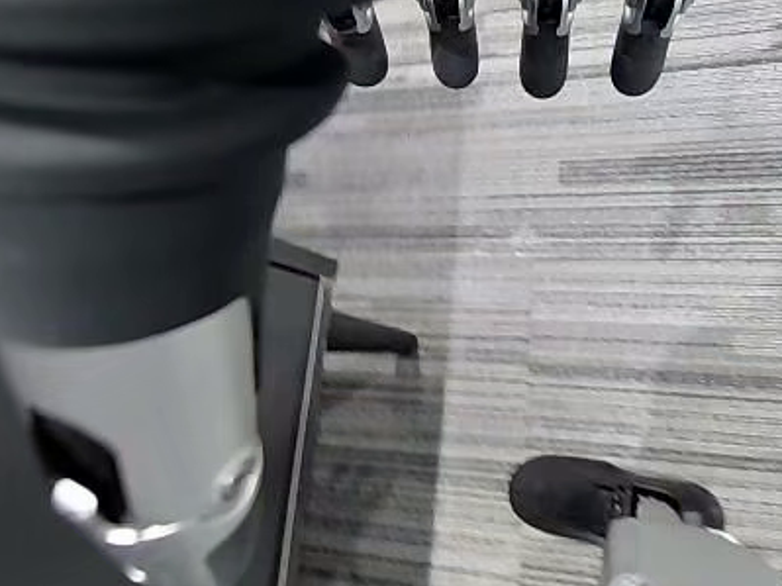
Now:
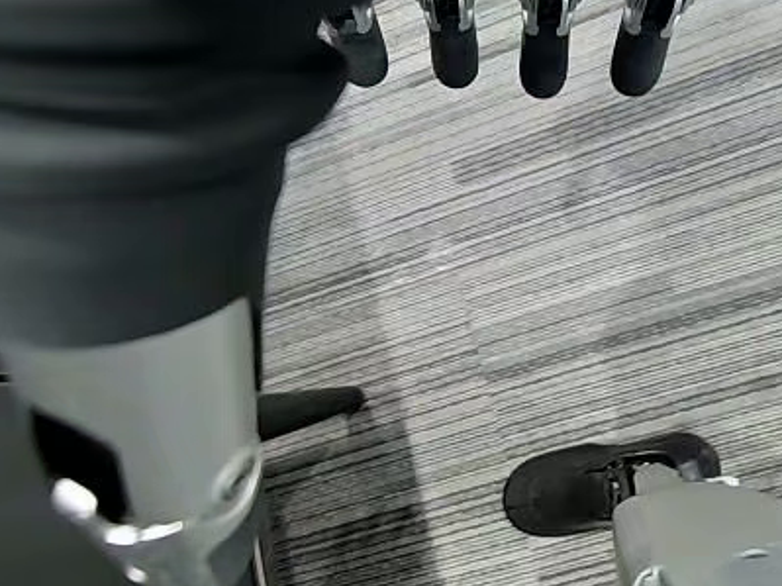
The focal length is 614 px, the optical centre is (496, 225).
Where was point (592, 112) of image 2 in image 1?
[708, 155]
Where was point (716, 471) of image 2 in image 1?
[718, 528]
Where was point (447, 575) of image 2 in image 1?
[441, 528]
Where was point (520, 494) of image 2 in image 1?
[527, 483]
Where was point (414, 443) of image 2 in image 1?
[448, 402]
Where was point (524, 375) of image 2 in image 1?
[564, 377]
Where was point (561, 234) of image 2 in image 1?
[640, 260]
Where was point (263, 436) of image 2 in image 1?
[329, 349]
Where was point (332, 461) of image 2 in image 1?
[373, 391]
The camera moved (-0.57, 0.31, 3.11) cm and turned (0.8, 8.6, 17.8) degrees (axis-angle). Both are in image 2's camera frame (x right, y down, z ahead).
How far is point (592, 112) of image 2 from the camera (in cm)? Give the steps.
Match in image 1: (708, 155)
Lens distortion: small
Corrected for the turn = (708, 155) rotated by (-0.8, -8.6, -17.8) degrees = (582, 121)
Shift in x = 582 - 592 = -10 px
Pixels from centre = 582 - 496 = 86 px
Depth = (focal length · move right - pixels from centre · move ahead) / shift = (614 · (-0.57) - 86 · 3.11) / (-10) = (-349.98 - 267.46) / (-10) = -617.44 / (-10) = 61.7 cm
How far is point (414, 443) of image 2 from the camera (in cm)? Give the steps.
Match in image 1: (448, 402)
Lens distortion: small
Corrected for the turn = (448, 402) rotated by (-0.8, -8.6, -17.8) degrees = (414, 435)
Shift in y = 435 - 443 = -8 px, too small to triangulate
Depth ≈ 61.1 cm
